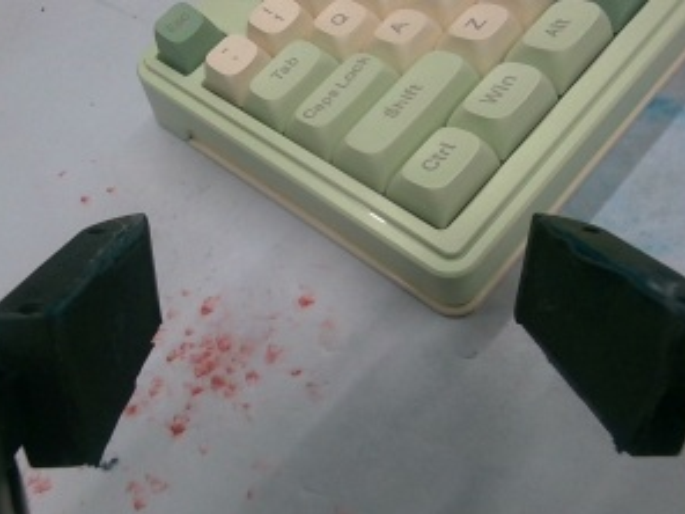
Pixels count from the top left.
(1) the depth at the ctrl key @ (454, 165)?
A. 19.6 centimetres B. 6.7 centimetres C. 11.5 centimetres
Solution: C. 11.5 centimetres
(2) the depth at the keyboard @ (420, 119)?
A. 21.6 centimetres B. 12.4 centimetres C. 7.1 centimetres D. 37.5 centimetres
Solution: B. 12.4 centimetres
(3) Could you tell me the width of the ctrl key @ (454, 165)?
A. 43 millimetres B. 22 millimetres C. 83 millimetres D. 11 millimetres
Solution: B. 22 millimetres
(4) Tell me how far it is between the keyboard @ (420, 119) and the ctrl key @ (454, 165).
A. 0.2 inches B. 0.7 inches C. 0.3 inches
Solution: B. 0.7 inches
